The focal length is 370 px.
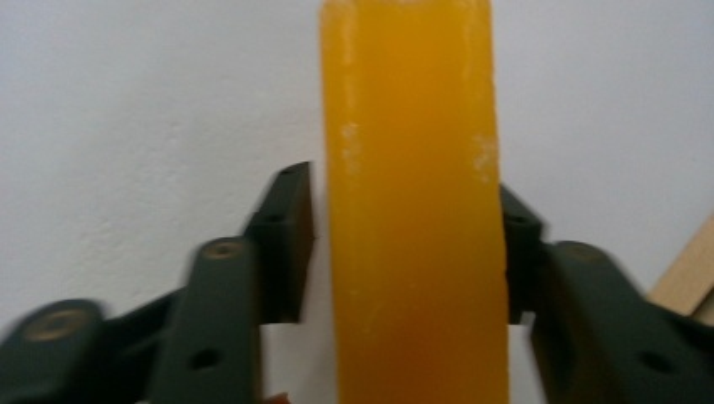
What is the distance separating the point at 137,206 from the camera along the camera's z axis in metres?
0.128

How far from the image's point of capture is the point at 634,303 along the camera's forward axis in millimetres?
61

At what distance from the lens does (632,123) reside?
5.12 inches

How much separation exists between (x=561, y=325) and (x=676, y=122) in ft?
0.364

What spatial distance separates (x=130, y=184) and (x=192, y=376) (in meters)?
0.102

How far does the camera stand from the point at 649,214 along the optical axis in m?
0.130

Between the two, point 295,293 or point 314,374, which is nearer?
point 295,293

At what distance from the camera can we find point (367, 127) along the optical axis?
73 mm

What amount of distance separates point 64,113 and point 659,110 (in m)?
0.212

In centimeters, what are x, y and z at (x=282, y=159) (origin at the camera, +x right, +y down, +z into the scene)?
(-2.6, -1.5, 12.9)

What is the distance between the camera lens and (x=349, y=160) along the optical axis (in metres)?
0.074

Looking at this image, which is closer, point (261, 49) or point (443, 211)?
point (443, 211)

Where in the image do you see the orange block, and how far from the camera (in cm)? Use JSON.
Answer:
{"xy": [413, 202], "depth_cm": 7.5}

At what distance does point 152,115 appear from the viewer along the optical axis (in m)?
0.129

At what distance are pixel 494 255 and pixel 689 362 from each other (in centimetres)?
3.4

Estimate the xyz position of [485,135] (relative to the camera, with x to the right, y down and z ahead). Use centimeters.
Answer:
(2.6, -1.4, 7.5)

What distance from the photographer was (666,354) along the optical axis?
0.052m
